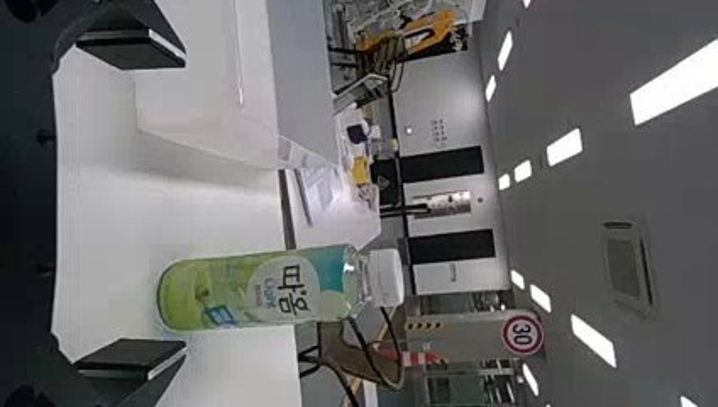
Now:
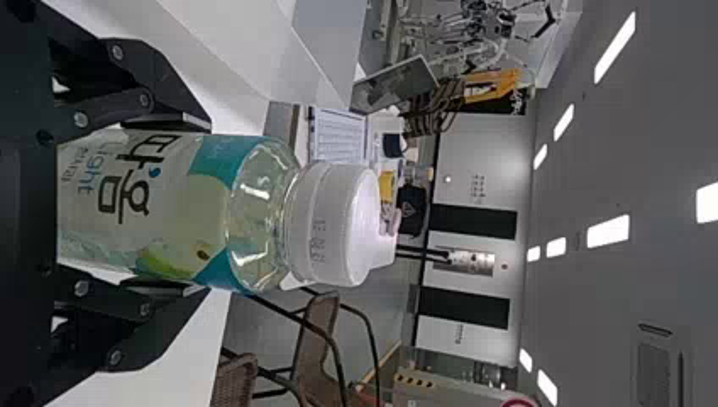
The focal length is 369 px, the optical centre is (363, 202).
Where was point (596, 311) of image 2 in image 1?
[568, 221]
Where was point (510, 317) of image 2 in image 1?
[496, 245]
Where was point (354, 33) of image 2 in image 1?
[327, 102]
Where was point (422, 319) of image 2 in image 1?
[416, 268]
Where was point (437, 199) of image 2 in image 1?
[403, 152]
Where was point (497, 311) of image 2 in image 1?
[482, 242]
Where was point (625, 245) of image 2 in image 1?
[581, 156]
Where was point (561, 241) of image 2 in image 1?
[526, 164]
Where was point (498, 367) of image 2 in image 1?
[495, 292]
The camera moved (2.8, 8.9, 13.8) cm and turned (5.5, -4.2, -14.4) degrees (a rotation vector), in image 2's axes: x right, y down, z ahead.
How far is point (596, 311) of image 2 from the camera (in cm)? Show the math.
In image 1: (568, 221)
Lens distortion: small
Corrected for the turn = (568, 221) rotated by (-5.5, 4.2, 14.4) degrees = (592, 315)
Parallax in x = 592 - 596 = -4 px, too small to triangulate
Depth by eye ≈ 427.1 cm
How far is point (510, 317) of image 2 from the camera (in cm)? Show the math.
In image 1: (496, 245)
Lens distortion: small
Corrected for the turn = (496, 245) rotated by (-5.5, 4.2, 14.4) degrees = (510, 320)
Parallax in y = 320 - 317 = 3 px, too small to triangulate
Depth by eye ≈ 785.3 cm
